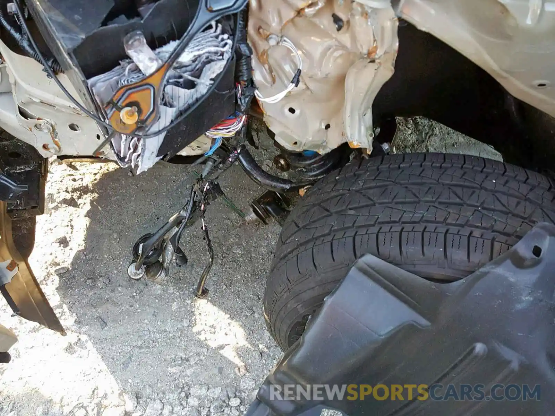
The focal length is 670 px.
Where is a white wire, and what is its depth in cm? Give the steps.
Position in the image: (291, 84)
Opposite edges: (271, 103), (294, 45)
Span in pixels = √((294 - 271)² + (103 - 45)²) = 62 px
Physical span ≈ 10.2 cm
Distance = focal length · physical span / span in pixels = 670 · 10.2 / 62 = 110.2 cm
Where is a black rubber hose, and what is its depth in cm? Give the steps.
Position in the image: (264, 174)
Opposite edges: (238, 158), (293, 188)
Span in pixels = √((293 - 238)² + (188 - 158)²) = 63 px
Physical span ≈ 13.1 cm
Distance = focal length · physical span / span in pixels = 670 · 13.1 / 63 = 139.3 cm
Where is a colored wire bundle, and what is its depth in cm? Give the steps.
Position in the image: (227, 126)
Opposite edges: (208, 136), (246, 117)
Span in pixels = √((246 - 208)² + (136 - 117)²) = 42 px
Physical span ≈ 7.5 cm
Distance = focal length · physical span / span in pixels = 670 · 7.5 / 42 = 119.6 cm
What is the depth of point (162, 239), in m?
1.53
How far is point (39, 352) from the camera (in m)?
1.60
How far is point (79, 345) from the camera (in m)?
1.60
